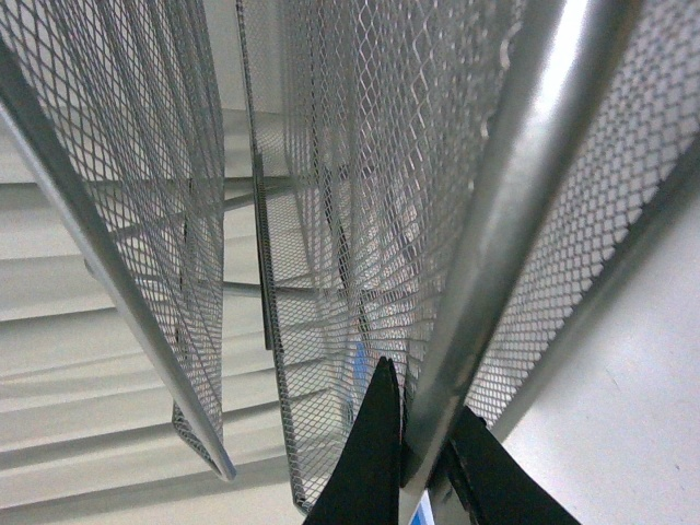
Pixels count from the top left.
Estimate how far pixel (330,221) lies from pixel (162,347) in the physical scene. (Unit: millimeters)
207 mm
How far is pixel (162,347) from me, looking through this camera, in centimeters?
11.1 cm
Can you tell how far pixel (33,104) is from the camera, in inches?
2.8 in
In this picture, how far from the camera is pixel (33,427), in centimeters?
67.7 cm
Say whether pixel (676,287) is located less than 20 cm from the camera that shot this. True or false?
true
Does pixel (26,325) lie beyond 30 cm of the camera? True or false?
true
